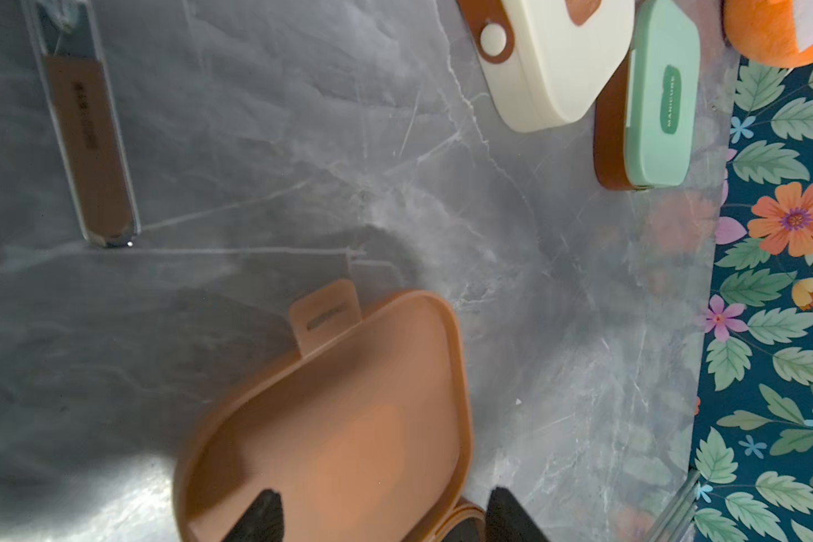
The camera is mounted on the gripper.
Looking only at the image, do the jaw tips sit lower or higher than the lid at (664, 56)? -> Lower.
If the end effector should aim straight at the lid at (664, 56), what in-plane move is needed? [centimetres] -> 17.9 centimetres to the right and 10.8 centimetres up.
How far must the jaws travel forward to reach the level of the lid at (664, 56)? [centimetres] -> 22.2 centimetres.
